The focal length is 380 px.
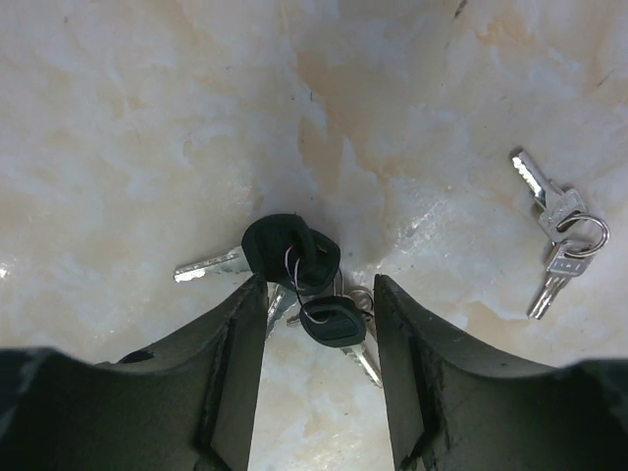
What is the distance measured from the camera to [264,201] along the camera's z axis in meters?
0.15

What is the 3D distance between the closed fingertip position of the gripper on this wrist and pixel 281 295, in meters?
0.03

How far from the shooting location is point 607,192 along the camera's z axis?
0.15m

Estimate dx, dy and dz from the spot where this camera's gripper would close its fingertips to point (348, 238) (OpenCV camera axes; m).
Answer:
(0.011, -0.018, 0.007)

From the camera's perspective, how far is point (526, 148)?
5.53 inches

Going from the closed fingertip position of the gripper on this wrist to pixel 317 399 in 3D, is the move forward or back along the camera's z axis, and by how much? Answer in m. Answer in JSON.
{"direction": "forward", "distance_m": 0.043}

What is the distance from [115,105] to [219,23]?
4.8 cm

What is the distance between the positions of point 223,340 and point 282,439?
144 mm

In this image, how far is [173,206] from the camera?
0.15 m

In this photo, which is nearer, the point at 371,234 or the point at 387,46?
the point at 387,46

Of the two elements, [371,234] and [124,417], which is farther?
[371,234]

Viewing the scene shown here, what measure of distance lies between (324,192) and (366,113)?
3.3 centimetres

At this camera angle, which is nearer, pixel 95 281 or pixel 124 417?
pixel 124 417

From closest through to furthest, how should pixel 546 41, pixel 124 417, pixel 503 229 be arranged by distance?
pixel 124 417 → pixel 546 41 → pixel 503 229

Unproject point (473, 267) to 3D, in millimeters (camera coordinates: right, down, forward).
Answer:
(65, 13, 161)

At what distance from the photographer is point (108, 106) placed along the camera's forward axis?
0.14 meters

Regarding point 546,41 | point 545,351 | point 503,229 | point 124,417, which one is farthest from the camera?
point 545,351

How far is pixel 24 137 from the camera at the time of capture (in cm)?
14.2

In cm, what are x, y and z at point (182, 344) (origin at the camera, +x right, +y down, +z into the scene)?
(-3.0, 2.4, 8.4)

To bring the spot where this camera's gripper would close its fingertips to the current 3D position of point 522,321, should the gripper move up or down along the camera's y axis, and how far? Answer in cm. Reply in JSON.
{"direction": "down", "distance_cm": 1.9}

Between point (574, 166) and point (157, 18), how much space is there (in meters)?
0.16

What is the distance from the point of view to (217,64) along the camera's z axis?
0.13 meters

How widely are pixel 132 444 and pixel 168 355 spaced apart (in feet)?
0.08

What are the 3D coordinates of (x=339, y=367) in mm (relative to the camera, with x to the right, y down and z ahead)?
(10, 63, 184)

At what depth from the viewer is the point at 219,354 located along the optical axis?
0.08m

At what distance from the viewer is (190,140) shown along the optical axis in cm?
14.1

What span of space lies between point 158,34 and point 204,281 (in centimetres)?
9.5
